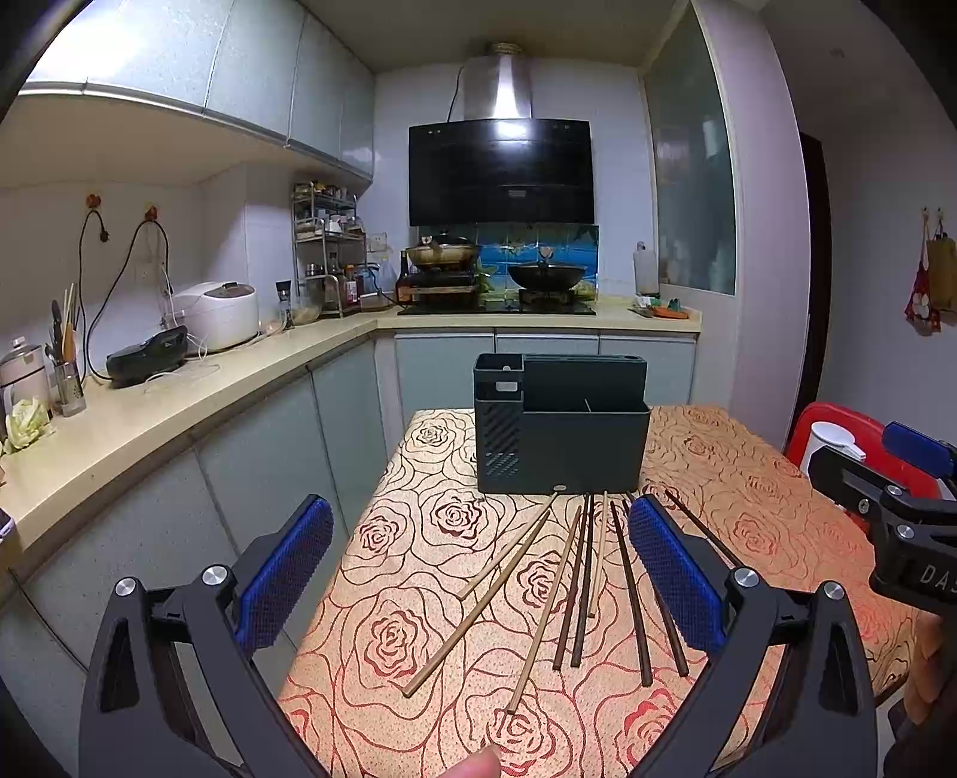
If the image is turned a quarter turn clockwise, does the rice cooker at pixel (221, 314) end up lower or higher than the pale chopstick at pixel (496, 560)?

higher

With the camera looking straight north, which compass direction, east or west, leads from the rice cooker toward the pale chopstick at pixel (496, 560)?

east

